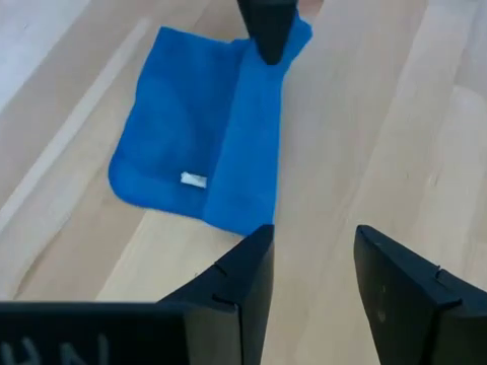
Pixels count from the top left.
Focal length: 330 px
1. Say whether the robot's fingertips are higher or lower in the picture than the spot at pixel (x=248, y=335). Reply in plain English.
The robot's fingertips are higher in the picture.
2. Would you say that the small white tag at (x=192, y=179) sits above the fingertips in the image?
Yes.
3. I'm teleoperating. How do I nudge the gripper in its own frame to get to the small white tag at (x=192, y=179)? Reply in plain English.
It's 0.080 m left, 0.024 m down and 0.135 m forward in the gripper's frame.
